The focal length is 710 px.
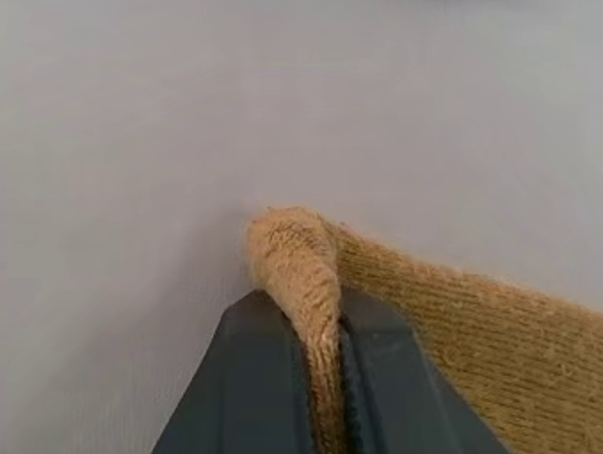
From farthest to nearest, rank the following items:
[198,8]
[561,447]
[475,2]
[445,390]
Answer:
1. [475,2]
2. [198,8]
3. [561,447]
4. [445,390]

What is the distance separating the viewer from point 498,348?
4.06 inches

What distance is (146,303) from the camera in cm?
9.5

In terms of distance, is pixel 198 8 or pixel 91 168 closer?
pixel 91 168

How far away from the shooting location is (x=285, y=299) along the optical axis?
0.089 m

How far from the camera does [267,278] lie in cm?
9.7

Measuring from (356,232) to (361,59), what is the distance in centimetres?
4.3

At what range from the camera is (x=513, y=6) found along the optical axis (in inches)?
6.62

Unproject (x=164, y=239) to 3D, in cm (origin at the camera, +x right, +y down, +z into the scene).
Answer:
(-2.0, 0.2, 10.1)

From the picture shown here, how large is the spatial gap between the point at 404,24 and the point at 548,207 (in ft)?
0.157

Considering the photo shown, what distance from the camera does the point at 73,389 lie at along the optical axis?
8.6cm

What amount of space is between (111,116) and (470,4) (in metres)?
0.091

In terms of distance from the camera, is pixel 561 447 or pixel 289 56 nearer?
pixel 561 447

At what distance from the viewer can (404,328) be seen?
0.267ft

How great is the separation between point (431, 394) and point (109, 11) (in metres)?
0.085

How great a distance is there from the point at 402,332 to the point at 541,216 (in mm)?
61

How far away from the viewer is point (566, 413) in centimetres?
10.2

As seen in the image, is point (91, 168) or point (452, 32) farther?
point (452, 32)

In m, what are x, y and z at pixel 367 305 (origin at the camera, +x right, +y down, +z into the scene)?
(0.008, 0.010, 0.088)

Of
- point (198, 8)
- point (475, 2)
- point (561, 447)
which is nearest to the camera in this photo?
point (561, 447)

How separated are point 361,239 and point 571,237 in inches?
1.74

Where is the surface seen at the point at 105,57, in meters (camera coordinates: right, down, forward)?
(-0.032, -0.028, 0.113)

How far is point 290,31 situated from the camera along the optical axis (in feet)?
0.438
